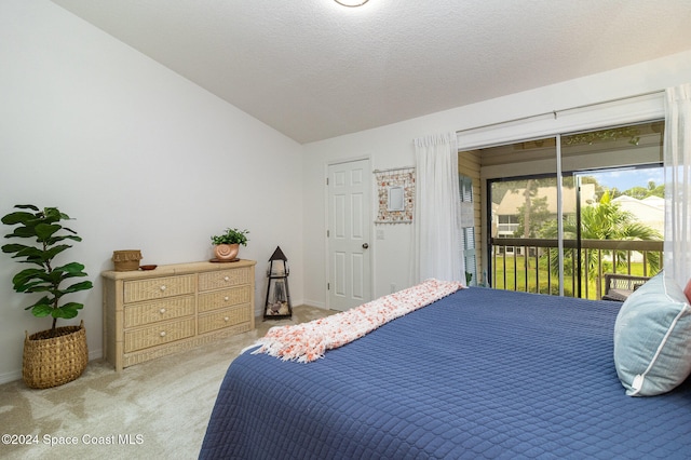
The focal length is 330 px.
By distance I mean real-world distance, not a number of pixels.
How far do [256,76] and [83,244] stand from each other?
2232 mm

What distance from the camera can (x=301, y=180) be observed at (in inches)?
191

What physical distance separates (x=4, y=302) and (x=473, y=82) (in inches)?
167

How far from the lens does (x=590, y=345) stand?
1.29 meters

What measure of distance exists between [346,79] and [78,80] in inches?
93.0

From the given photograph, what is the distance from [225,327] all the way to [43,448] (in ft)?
5.67

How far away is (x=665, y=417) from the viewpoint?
805mm

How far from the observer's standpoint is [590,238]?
3299mm

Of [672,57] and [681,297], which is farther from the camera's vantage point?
[672,57]

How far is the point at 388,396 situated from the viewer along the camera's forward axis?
90cm

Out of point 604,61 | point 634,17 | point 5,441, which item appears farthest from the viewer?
point 604,61

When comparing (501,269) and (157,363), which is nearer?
(157,363)

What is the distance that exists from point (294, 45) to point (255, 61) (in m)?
0.50

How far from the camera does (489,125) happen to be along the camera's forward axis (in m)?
3.21

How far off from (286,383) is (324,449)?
233mm

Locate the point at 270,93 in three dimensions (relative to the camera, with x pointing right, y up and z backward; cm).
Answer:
(-82, 150, -359)

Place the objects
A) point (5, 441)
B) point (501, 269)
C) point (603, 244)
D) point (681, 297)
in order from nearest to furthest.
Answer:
point (681, 297), point (5, 441), point (603, 244), point (501, 269)

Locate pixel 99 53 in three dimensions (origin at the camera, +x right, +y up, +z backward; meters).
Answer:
(-2.23, 1.60, -2.97)

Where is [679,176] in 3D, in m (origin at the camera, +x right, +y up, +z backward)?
(2.36, 0.38, -2.32)

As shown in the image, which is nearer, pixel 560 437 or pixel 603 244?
pixel 560 437

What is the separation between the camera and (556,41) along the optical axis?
7.72ft

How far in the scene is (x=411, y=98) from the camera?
10.9ft

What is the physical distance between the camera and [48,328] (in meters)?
2.71
